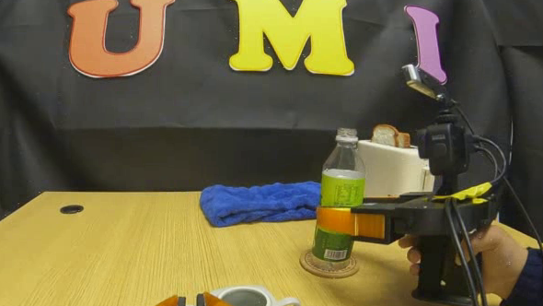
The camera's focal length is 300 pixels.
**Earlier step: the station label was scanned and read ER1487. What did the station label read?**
The station label read ER1487.

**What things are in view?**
A bottle on a coaster, a blue towel, a white toaster with bread, a white mug, a hand-held gripper and colourful letters are in view.

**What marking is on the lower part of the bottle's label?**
A barcode

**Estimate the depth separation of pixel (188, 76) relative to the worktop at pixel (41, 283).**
Around 448 millimeters, I think.

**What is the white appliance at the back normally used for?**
Toasting bread

